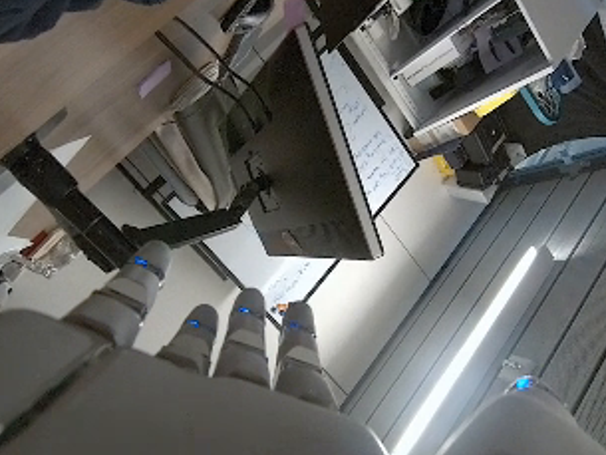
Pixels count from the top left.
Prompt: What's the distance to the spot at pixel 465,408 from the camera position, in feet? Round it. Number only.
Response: 6

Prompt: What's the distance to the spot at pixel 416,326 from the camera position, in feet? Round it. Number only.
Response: 8

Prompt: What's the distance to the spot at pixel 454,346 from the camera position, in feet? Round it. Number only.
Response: 7

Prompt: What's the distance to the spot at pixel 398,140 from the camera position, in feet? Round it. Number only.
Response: 8

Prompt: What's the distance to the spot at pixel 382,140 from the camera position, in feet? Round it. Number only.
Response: 8

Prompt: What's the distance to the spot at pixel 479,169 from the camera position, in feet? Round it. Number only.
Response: 8

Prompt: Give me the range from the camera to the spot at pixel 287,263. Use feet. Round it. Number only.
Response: 7

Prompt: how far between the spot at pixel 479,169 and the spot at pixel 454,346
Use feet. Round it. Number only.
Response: 3

